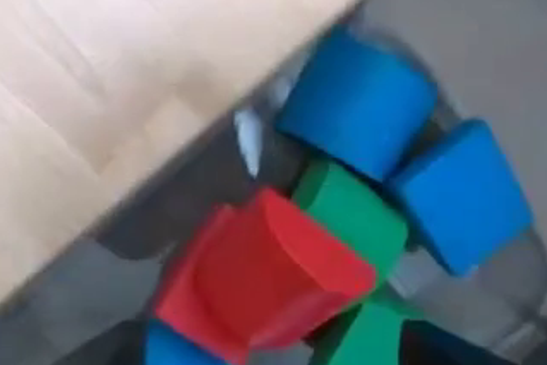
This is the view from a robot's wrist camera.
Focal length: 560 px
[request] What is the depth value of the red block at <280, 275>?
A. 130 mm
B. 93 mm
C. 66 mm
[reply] A.
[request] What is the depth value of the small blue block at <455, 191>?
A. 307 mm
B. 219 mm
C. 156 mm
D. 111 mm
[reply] C.
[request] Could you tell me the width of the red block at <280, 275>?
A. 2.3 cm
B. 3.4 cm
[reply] B.
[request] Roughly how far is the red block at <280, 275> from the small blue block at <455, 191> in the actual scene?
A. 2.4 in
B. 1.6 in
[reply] A.
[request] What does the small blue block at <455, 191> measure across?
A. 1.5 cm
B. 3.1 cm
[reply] B.
